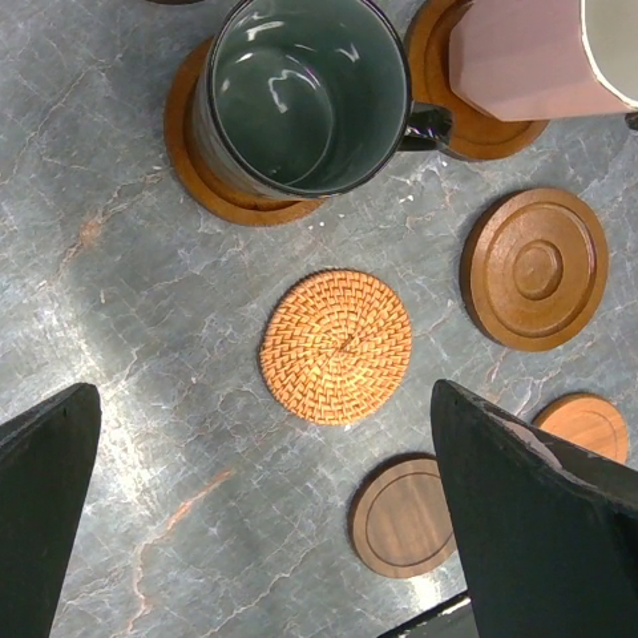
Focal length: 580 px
I need the approach-axis distance from the fingertips to the woven coaster at x=336, y=346. (in millimeters) Answer in JSON. -> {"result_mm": 135}
I need the approach-axis distance from the fingertips to the pink cup at x=552, y=59. (in millimeters) Answer in JSON. -> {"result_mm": 171}
I need the approach-axis distance from the fingertips to the grey-green cup at x=305, y=113. (in millimeters) Answer in JSON. -> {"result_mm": 215}
